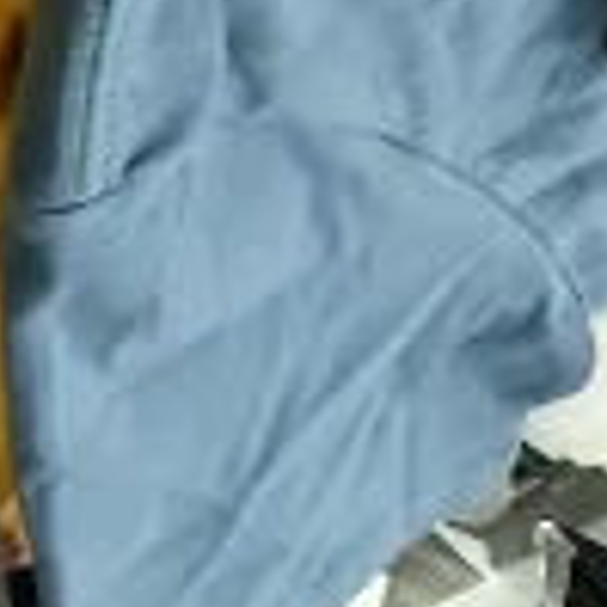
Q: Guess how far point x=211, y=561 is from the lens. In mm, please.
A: 345
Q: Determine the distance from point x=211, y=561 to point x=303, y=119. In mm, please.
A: 121
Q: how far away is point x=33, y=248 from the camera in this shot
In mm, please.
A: 229
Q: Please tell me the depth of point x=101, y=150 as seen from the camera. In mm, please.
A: 218
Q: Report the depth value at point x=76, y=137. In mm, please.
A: 214
